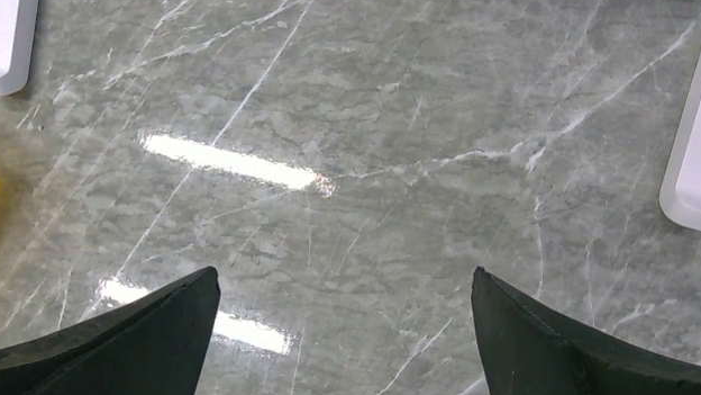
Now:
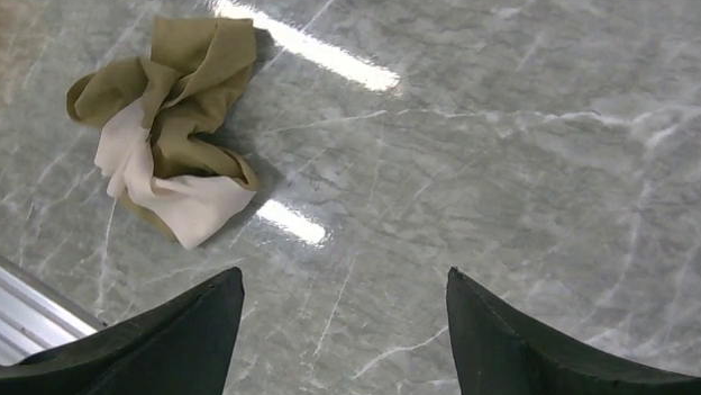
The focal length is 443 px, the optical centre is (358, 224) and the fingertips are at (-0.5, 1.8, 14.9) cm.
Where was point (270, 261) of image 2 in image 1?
[225, 343]
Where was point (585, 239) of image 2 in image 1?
[502, 256]
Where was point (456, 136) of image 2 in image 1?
[372, 192]
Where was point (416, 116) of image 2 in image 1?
[334, 182]
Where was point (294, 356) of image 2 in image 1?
out of view
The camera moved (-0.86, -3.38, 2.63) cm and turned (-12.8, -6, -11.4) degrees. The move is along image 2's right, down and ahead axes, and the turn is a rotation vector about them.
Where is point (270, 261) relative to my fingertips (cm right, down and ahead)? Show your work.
In image 1: (225, 343)
Lens distortion: small
Without the rotation = (225, 343) rotated by (12.8, 6, 11.4) degrees = (267, 218)
Disparity in y = 218 - 261 = -43 px
Pixels from centre = 218 - 224 = -6 px
Depth = (focal length × move down - pixels from centre × move ahead) / disparity = (443 × (-3.38) - (-6) × 2.63) / (-43) = (-1497.34 - (-15.78)) / (-43) = -1481.56 / (-43) = 34.5 cm
Right of the camera = (x - centre x) × depth / focal length = (270 - 358) × 34.5 / 443 = -6.9 cm
Down from the camera = (y - centre y) × depth / focal length = (261 - 224) × 34.5 / 443 = 2.9 cm
Offset = (right, down, depth) - fingertips = (-6.9, 2.9, 34.5) - (-0.5, 1.8, 14.9) = (-6.4, 1.1, 19.6) cm
If I closed now, would that point be between the fingertips? no
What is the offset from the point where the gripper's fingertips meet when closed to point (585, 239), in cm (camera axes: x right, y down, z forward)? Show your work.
In image 1: (502, 256)
Lens distortion: small
Without the rotation = (502, 256) rotated by (12.8, 6, 11.4) degrees = (556, 190)
Disparity in y = 190 - 239 = -49 px
Pixels from centre = 190 - 224 = -34 px
Depth = (focal length × move down - pixels from centre × move ahead) / disparity = (443 × (-3.38) - (-34) × 2.63) / (-49) = (-1497.34 - (-89.42)) / (-49) = -1407.92 / (-49) = 28.7 cm
Right of the camera ≈ 14.8 cm
Down from the camera ≈ 0.9 cm
Offset = (right, down, depth) - fingertips = (14.8, 0.9, 28.7) - (-0.5, 1.8, 14.9) = (15.3, -0.9, 13.8) cm
If I closed now, would that point be between the fingertips? no
